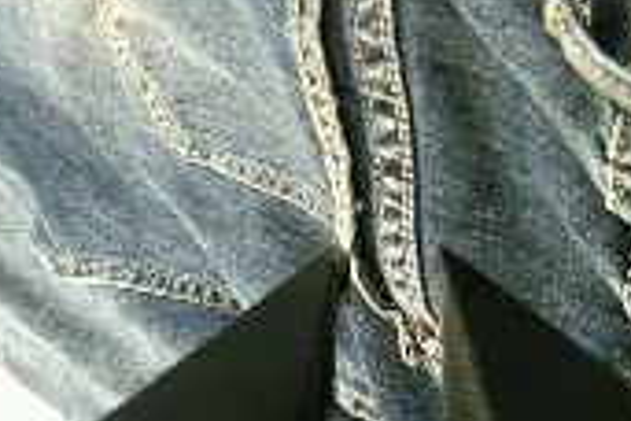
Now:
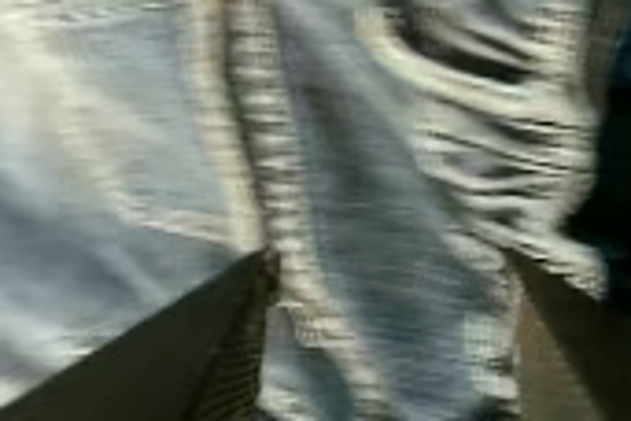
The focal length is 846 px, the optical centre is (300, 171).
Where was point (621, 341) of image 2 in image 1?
on the gripper
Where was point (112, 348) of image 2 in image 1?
on the gripper
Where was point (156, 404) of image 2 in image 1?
on the gripper
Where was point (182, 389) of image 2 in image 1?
on the gripper
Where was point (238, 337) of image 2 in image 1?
on the gripper
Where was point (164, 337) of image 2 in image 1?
on the gripper
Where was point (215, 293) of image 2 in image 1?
on the gripper
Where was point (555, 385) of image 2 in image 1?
on the gripper
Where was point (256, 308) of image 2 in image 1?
on the gripper
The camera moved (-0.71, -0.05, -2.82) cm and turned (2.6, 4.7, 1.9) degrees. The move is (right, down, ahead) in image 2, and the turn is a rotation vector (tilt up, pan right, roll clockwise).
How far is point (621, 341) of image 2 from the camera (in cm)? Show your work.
Same point in image 1: it moves with the camera, so can't triangulate
Depth by eye ≈ 12.2 cm
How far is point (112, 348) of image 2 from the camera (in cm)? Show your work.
Same point in image 1: it moves with the camera, so can't triangulate
Depth by eye ≈ 11.9 cm
